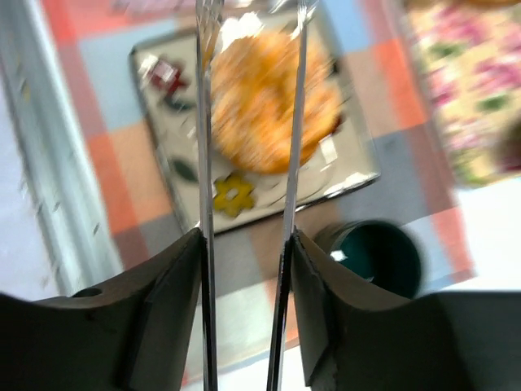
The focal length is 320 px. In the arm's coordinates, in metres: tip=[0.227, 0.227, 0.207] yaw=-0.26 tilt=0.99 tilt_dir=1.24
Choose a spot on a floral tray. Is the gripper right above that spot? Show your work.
Floral tray: pixel (466, 50)
Where the gripper would land: (235, 232)
Gap right in the image ≈ 0.272 m
Gap up in the image ≈ 0.218 m
Image right, in the arm's axes = (cos(yaw), sin(yaw)) = (cos(-0.26), sin(-0.26)) = (0.966, -0.257)
Image up, in the arm's axes = (-sin(yaw), cos(yaw)) = (0.257, 0.966)
Move = gap right · image right + gap up · image up = 0.272 · (0.966, -0.257) + 0.218 · (0.257, 0.966) = (0.319, 0.141) m
Target = tip + move = (0.227, 0.227) + (0.319, 0.141) = (0.546, 0.368) m
Distance to move = √(0.319² + 0.141²) = 0.349 m
Lined up (within 0.02 m)? 0.349 ≥ 0.02, so no
